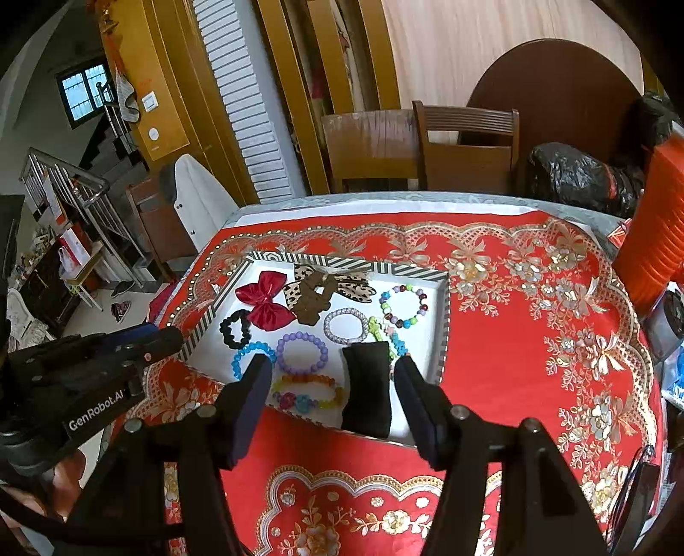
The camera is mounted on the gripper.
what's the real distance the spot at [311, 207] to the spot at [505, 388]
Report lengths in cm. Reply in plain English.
The actual distance between the spot at [311, 207] and the spot at [505, 388] is close to 52.5 centimetres.
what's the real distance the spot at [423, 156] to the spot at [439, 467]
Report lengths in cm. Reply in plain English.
The actual distance between the spot at [423, 156] and the spot at [439, 467] is close to 91.1 centimetres.
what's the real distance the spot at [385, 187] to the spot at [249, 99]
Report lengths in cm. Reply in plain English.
The actual distance between the spot at [385, 187] and the spot at [249, 99] is close to 68.1 centimetres.
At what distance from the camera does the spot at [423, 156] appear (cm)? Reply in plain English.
Looking through the camera, the spot at [423, 156] is about 76.2 centimetres away.
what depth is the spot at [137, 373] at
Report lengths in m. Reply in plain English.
The spot at [137, 373] lies at roughly 0.091 metres from the camera.
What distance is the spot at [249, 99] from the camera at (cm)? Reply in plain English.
The depth of the spot at [249, 99] is 80.8 centimetres.
